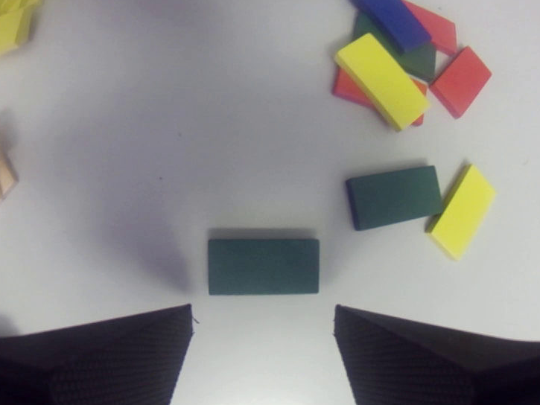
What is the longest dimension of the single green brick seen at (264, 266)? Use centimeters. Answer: Looks like 4.2 centimeters.
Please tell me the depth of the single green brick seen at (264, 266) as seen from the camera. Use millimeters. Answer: The single green brick seen at (264, 266) sits about 126 millimeters away.
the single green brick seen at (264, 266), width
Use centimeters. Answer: About 2.1 centimeters, judging by the image.
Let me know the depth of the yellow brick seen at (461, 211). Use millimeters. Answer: It's roughly 136 millimeters from the lens.
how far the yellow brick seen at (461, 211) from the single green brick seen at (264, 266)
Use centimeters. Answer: It's about 9.2 centimeters.
